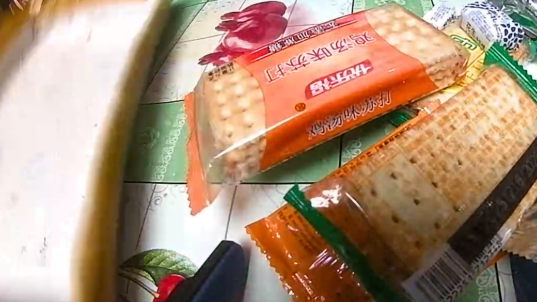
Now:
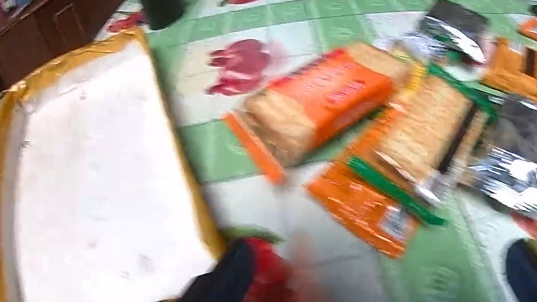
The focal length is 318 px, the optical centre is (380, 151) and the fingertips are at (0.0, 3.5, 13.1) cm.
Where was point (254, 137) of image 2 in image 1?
[197, 134]
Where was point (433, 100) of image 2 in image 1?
[487, 109]
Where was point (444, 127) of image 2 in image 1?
[491, 162]
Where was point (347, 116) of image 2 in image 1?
[335, 120]
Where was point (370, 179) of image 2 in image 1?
[332, 244]
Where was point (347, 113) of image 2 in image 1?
[334, 115]
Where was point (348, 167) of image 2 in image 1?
[301, 214]
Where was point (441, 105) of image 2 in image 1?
[498, 118]
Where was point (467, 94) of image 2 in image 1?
out of view
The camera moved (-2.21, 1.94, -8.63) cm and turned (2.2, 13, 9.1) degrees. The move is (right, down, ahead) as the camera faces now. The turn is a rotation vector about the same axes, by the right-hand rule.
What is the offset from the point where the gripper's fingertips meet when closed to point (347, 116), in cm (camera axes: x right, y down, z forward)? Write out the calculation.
Match in image 1: (335, 120)
Lens distortion: small
Without the rotation = (335, 120) rotated by (-2.2, -13, -9.1) degrees = (254, 145)
Shift in x = 254 - 347 = -93 px
Pixels from centre = 254 - 380 = -126 px
Depth = (focal length * move right - pixels from centre * move ahead) / shift = (318 * (-2.21) - (-126) * (-8.63)) / (-93) = (-702.78 - 1087.38) / (-93) = -1790.16 / (-93) = 19.2 cm
Right of the camera = (x - centre x) * depth / focal length = (347 - 380) * 19.2 / 318 = -2.0 cm
Down from the camera = (y - centre y) * depth / focal length = (116 - 151) * 19.2 / 318 = -2.1 cm
From the fingertips = (right, down, depth) - fingertips = (-2.0, -2.1, 19.2) - (0.0, 3.5, 13.1) = (-2.0, -5.6, 6.1) cm
Between the fingers? no
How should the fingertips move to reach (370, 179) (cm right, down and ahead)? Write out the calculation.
Match in image 1: (332, 244)
Lens distortion: small
Without the rotation = (332, 244) rotated by (-2.2, -13, -9.1) degrees = (271, 276)
Shift in x = 271 - 370 = -99 px
Pixels from centre = 271 - 380 = -109 px
Depth = (focal length * move right - pixels from centre * move ahead) / shift = (318 * (-2.21) - (-109) * (-8.63)) / (-99) = (-702.78 - 940.67) / (-99) = -1643.45 / (-99) = 16.6 cm
Right of the camera = (x - centre x) * depth / focal length = (370 - 380) * 16.6 / 318 = -0.5 cm
Down from the camera = (y - centre y) * depth / focal length = (179 - 151) * 16.6 / 318 = 1.5 cm
From the fingertips = (right, down, depth) - fingertips = (-0.5, 1.5, 16.6) - (0.0, 3.5, 13.1) = (-0.5, -2.0, 3.5) cm
Between the fingers? no
